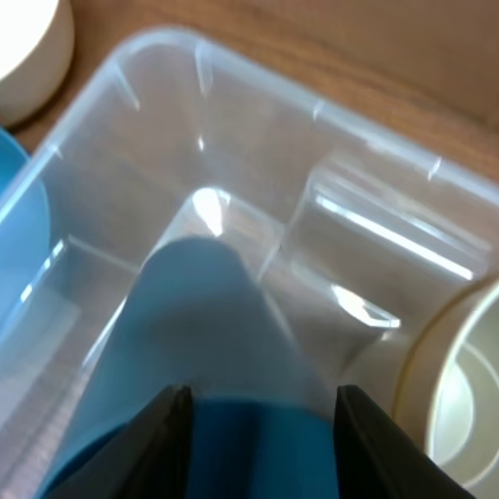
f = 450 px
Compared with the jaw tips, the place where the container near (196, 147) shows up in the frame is higher.
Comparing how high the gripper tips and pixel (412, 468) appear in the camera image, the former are higher.
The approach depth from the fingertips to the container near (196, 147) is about 192 mm.
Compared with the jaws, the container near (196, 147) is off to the left.
